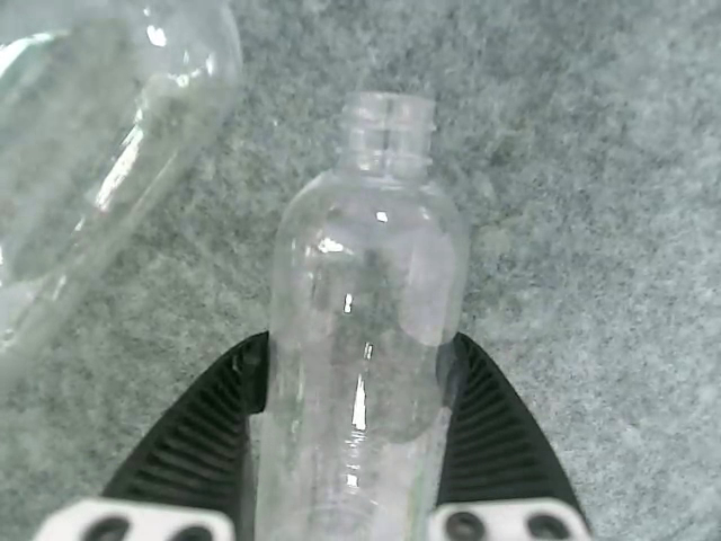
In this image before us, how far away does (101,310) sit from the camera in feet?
0.396

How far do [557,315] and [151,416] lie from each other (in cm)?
11.0

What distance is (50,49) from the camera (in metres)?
0.104

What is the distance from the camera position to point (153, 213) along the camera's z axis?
0.116 meters

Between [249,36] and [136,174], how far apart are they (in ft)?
0.128

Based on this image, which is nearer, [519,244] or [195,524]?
[195,524]

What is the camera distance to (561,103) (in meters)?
0.125

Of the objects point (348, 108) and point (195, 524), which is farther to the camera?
point (348, 108)

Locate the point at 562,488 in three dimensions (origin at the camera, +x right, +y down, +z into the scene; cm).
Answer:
(3.1, 3.5, 8.1)

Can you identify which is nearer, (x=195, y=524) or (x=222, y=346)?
(x=195, y=524)

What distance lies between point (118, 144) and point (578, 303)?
0.397 feet

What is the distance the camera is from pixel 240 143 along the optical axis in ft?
0.378

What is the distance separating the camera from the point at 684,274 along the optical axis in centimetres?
14.4

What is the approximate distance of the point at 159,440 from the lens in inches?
3.54

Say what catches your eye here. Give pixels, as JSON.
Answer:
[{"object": "clear open-necked bottle", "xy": [367, 282]}]

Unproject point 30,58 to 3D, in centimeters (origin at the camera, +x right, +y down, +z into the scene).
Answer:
(-7.0, -4.4, 10.4)

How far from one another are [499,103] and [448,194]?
25 mm

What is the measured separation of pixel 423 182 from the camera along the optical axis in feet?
0.386
